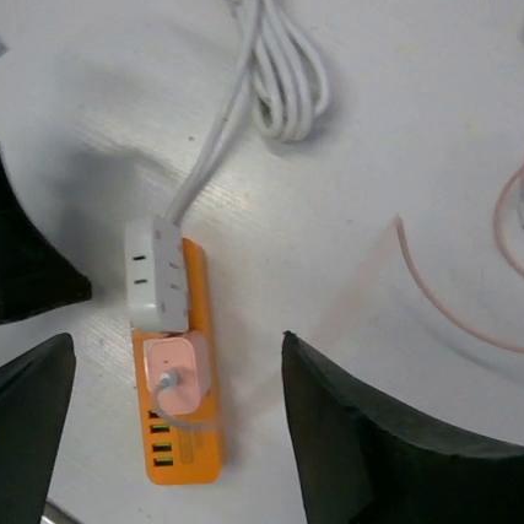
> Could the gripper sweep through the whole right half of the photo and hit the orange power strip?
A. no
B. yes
A.
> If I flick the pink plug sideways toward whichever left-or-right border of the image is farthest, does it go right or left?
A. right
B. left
A.
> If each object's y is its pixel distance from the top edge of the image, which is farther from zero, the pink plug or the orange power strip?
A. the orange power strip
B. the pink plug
A.
